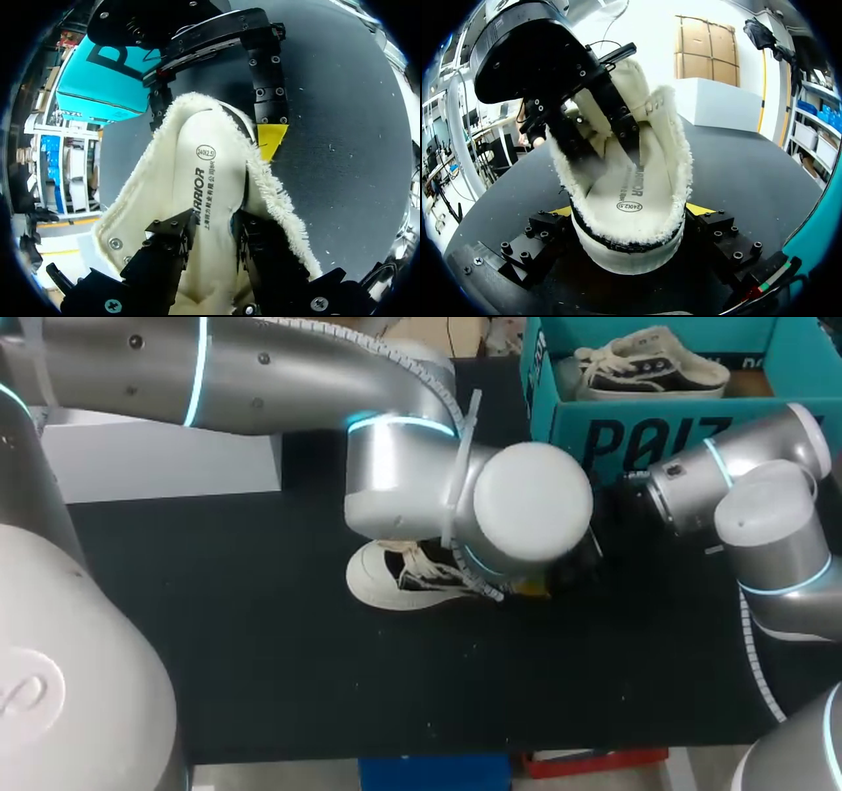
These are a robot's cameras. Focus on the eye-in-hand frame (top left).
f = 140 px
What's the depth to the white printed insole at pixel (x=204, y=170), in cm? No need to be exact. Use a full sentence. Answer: The depth of the white printed insole at pixel (x=204, y=170) is 10 centimetres.
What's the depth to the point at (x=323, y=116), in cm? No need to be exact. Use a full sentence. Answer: The depth of the point at (x=323, y=116) is 8 centimetres.
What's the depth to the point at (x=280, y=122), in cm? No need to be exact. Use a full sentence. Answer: The depth of the point at (x=280, y=122) is 7 centimetres.
